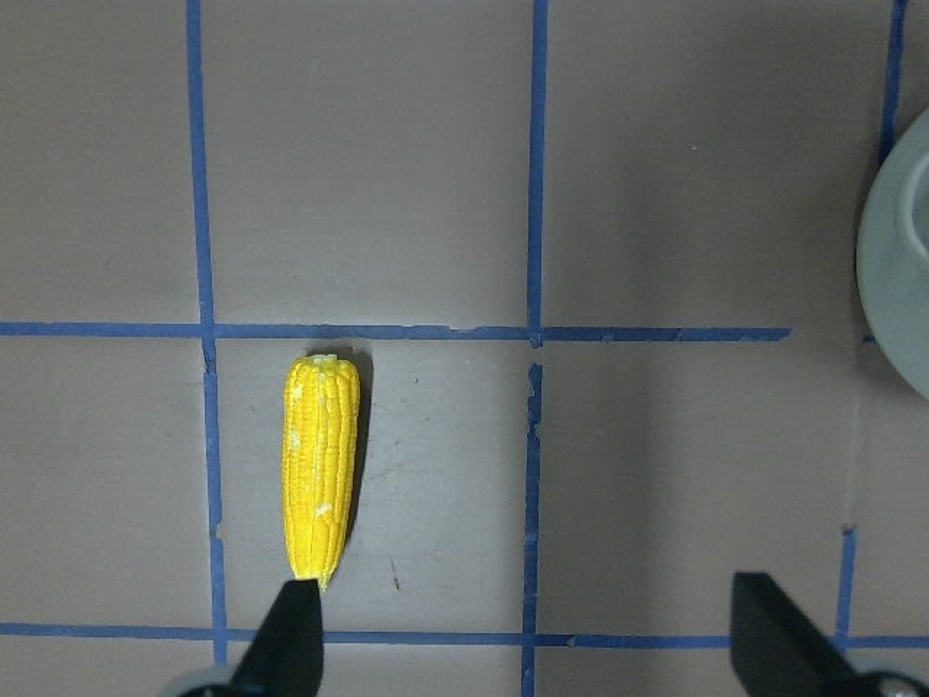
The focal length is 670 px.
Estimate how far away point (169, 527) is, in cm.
51.1
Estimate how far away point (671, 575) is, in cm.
51.0
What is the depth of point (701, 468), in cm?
49.9
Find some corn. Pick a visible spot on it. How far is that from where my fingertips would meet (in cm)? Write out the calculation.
Where the fingertips would meet: at (520, 592), depth ~ 16.0 cm
Corn: at (324, 388), depth ~ 45.0 cm
Ahead = object depth - fingertip depth = 45.0 - 16.0 = 29.0 cm
Right of the fingertips ~ -10.9 cm
Down from the fingertips ~ -3.3 cm
Straight-line distance = sqrt(ahead**2 + right**2 + down**2) = sqrt(29.0**2 + (-10.9)**2 + (-3.3)**2) = 31.2 cm
